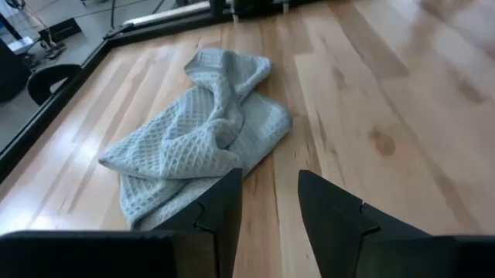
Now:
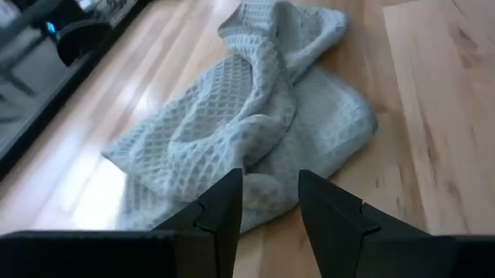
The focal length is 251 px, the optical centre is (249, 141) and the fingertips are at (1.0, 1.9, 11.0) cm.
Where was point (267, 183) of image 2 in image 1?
[230, 154]
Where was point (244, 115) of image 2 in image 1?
[212, 118]
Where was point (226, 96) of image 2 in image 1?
[196, 111]
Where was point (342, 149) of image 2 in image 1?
[273, 136]
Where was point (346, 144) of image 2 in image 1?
[275, 133]
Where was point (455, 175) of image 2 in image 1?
[335, 145]
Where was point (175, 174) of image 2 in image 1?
[169, 158]
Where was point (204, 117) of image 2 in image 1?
[183, 124]
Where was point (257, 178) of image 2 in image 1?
[224, 152]
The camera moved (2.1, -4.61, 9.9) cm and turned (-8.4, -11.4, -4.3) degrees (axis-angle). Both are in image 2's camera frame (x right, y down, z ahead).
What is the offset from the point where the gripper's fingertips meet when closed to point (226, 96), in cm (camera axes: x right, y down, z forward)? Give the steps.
In image 1: (196, 111)
Lens distortion: small
With the camera's turn undone = (196, 111) rotated by (8.4, 11.4, 4.3) degrees = (250, 72)
Parallax in x = 250 - 226 = 24 px
Pixels from centre = 250 - 249 = 1 px
Depth = (focal length * move right - pixels from centre * move ahead) / parallax = (251 * 2.1 - 1 * 9.9) / 24 = (527.1 - 9.9) / 24 = 517.2 / 24 = 21.6 cm
Right of the camera = (x - centre x) * depth / focal length = (226 - 249) * 21.6 / 251 = -2.0 cm
Down from the camera = (y - centre y) * depth / focal length = (96 - 141) * 21.6 / 251 = -3.9 cm
Offset = (right, down, depth) - fingertips = (-2.0, -3.9, 21.6) - (1.0, 1.9, 11.0) = (-3.0, -5.8, 10.6) cm
Between the fingers? no
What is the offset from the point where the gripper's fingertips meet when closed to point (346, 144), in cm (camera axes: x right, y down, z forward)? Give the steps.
In image 1: (275, 133)
Lens distortion: small
With the camera's turn undone = (275, 133) rotated by (8.4, 11.4, 4.3) degrees = (330, 99)
Parallax in y = 99 - 144 = -45 px
Pixels from centre = 99 - 141 = -42 px
Depth = (focal length * move down - pixels from centre * move ahead) / parallax = (251 * (-4.61) - (-42) * 9.9) / (-45) = (-1157.11 - (-415.8)) / (-45) = -741.31 / (-45) = 16.5 cm
Right of the camera = (x - centre x) * depth / focal length = (346 - 249) * 16.5 / 251 = 6.4 cm
Down from the camera = (y - centre y) * depth / focal length = (144 - 141) * 16.5 / 251 = 0.2 cm
Offset = (right, down, depth) - fingertips = (6.4, 0.2, 16.5) - (1.0, 1.9, 11.0) = (5.4, -1.7, 5.5) cm
Between the fingers? no
